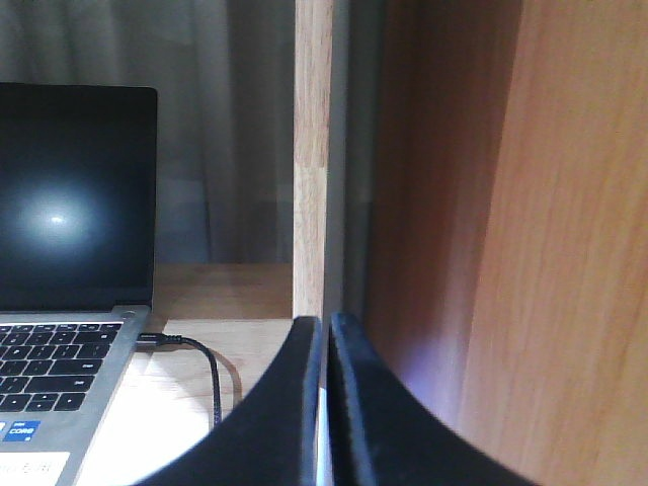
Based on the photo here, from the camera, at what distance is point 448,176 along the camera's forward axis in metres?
0.443

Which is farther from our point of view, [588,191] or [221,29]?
[221,29]

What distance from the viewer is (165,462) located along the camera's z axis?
32.5 centimetres

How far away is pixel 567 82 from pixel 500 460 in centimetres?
23.5

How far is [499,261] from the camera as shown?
0.316 m

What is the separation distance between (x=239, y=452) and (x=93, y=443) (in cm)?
32.0

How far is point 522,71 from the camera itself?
33.5 cm

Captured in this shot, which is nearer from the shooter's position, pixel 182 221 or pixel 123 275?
pixel 123 275

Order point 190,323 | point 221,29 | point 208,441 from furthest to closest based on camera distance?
point 221,29 → point 190,323 → point 208,441

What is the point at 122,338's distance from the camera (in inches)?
16.73

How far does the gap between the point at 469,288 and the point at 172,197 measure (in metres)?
0.403

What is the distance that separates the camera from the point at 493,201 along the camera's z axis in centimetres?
34.3

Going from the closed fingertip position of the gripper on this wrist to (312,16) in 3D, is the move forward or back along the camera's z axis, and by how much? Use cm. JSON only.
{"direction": "forward", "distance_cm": 12.6}

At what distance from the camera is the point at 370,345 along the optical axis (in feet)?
0.323

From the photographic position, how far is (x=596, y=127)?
269 mm

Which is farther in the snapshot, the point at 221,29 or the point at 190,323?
the point at 221,29

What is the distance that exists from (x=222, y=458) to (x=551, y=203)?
11.64 inches

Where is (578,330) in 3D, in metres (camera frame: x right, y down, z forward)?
(0.144, 0.059, 0.288)

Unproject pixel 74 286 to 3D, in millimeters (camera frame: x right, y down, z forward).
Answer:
(-235, 55, 474)

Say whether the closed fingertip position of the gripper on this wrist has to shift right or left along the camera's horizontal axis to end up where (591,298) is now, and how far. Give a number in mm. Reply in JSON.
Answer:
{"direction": "right", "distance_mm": 146}

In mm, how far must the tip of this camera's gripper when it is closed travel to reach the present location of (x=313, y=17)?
183

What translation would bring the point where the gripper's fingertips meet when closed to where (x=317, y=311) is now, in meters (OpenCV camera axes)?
(-0.004, 0.019, 0.174)

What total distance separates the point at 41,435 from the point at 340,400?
321 millimetres

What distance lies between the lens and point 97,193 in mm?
481

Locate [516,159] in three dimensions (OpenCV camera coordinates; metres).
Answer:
(0.130, -0.046, 0.342)

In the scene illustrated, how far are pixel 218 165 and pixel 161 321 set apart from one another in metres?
0.232

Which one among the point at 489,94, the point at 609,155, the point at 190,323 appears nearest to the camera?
the point at 609,155
